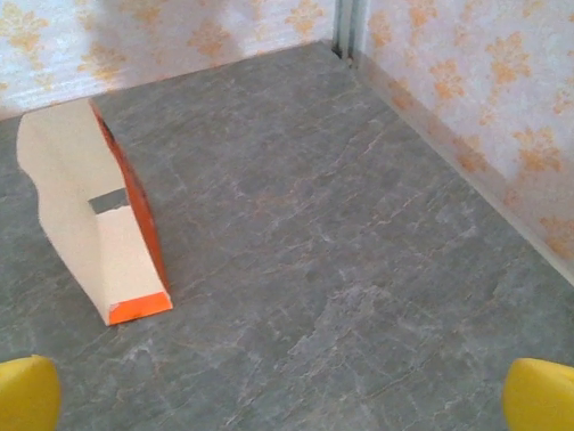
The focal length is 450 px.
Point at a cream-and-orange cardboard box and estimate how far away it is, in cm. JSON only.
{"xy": [93, 217], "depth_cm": 42.4}
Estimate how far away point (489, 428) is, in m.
0.304
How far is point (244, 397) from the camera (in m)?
0.321
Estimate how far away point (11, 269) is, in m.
0.399
